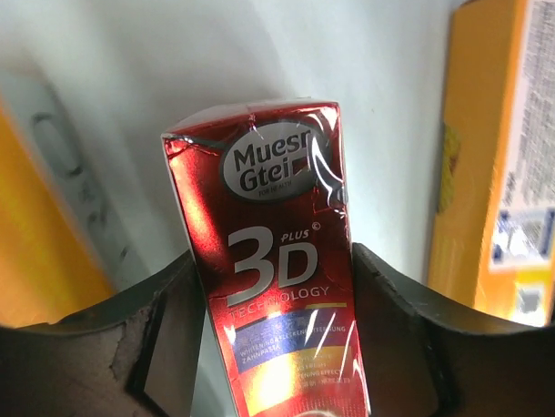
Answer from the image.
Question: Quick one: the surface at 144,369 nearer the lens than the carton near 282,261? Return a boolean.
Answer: True

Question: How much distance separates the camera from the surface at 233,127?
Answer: 109 mm.

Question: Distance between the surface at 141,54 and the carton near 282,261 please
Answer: 105 mm.

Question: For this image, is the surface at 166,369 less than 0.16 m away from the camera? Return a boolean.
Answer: True

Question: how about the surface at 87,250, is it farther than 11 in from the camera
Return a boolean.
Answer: False

